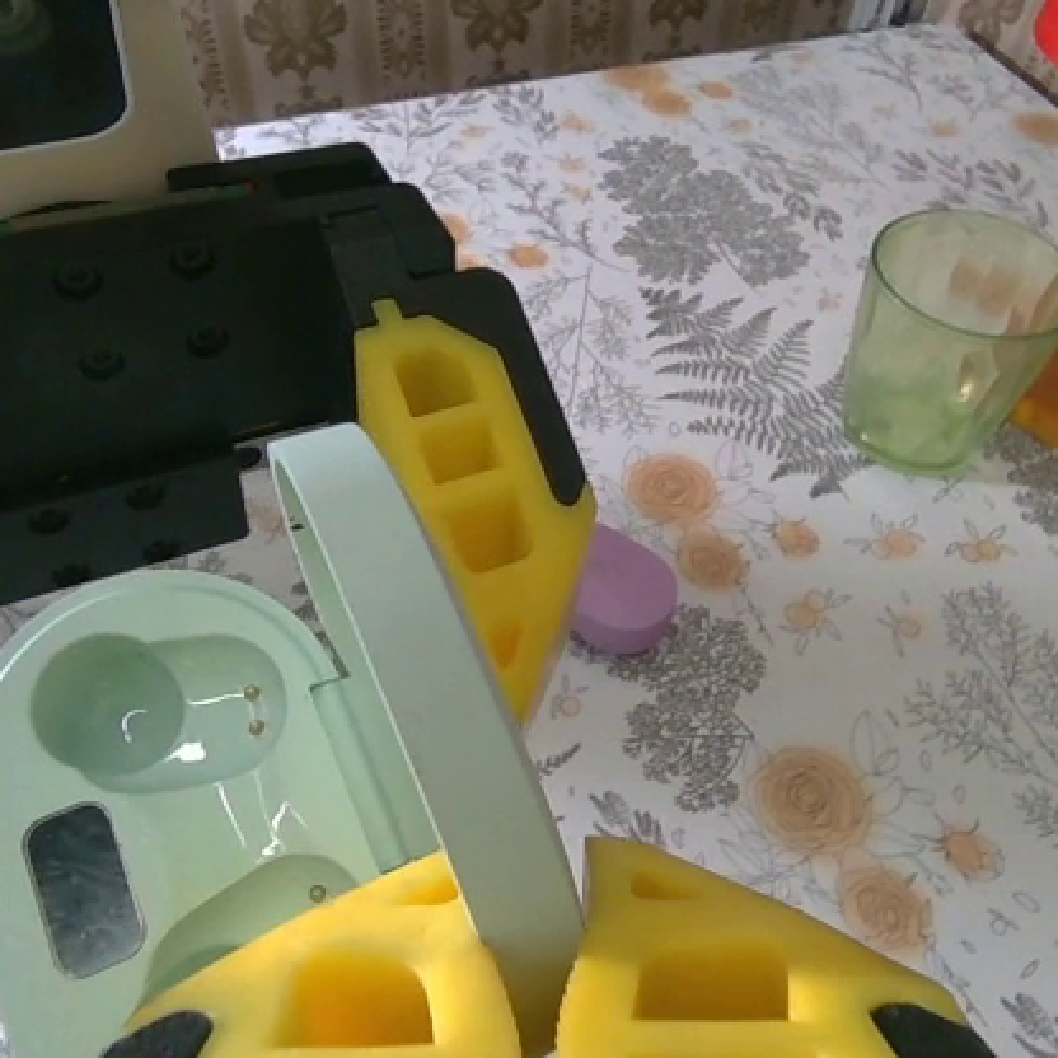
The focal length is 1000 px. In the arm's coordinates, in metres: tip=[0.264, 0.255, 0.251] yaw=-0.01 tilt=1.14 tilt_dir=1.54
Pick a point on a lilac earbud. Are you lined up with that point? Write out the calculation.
Lilac earbud: pixel (621, 591)
Where the gripper would land if lowered straight down: (538, 896)
Error right in the image ≈ 0.045 m
Error up in the image ≈ 0.186 m
Image right, in the arm's axes = (cos(yaw), sin(yaw)) = (cos(-0.01), sin(-0.01)) = (1.000, -0.010)
Image up, in the arm's axes = (-sin(yaw), cos(yaw)) = (0.010, 1.000)
Move = error right × image right + error up × image up = 0.045 × (1.000, -0.010) + 0.186 × (0.010, 1.000) = (0.047, 0.186) m
Target = tip + move = (0.264, 0.255) + (0.047, 0.186) = (0.311, 0.441) m
Length of the move = √(0.047² + 0.186²) = 0.192 m
Lined up (within 0.02 m)? 0.192 ≥ 0.02, so no
